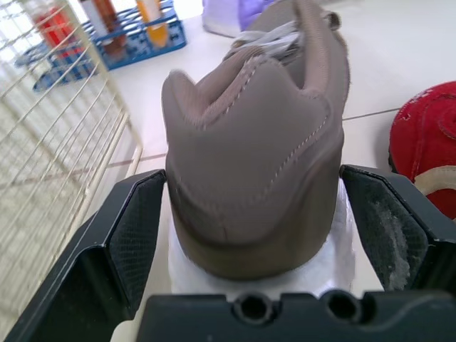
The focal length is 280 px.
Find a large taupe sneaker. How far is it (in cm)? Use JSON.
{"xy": [263, 121], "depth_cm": 7.8}
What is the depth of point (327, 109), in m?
0.09
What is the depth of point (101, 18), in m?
0.40
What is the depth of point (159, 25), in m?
0.42
